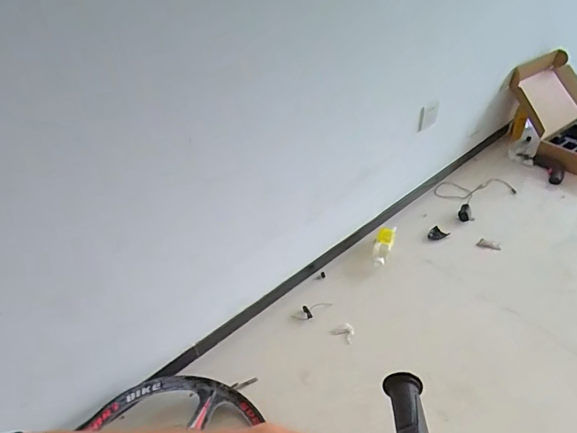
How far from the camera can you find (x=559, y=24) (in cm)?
159.2

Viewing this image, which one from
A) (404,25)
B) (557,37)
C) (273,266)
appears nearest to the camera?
(404,25)

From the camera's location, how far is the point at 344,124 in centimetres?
106.1

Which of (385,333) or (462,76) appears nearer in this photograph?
(385,333)

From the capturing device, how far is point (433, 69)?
1230 mm

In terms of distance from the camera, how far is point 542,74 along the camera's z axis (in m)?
1.693

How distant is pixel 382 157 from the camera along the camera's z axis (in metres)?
1.270

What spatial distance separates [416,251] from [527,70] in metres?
0.985

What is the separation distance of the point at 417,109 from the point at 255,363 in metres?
0.885

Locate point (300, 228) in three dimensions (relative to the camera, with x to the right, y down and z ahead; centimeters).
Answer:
(3.3, 3.3, 113.5)

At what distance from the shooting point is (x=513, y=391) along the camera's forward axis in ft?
3.050

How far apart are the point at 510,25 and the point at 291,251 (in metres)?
1.039

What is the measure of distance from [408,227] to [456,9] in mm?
669

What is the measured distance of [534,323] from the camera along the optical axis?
104.4 centimetres

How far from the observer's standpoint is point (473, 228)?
136.3 cm

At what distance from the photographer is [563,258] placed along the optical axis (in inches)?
49.31

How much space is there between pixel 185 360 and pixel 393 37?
97.2 cm

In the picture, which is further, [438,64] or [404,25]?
[438,64]

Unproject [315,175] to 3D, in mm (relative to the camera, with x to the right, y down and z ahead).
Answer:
(71, -108, 1061)

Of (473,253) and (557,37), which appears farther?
(557,37)

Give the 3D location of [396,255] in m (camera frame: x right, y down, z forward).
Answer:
(0.335, 0.122, 1.261)

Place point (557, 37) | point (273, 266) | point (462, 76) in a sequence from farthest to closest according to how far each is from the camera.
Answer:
point (557, 37) → point (462, 76) → point (273, 266)

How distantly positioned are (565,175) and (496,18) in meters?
0.676
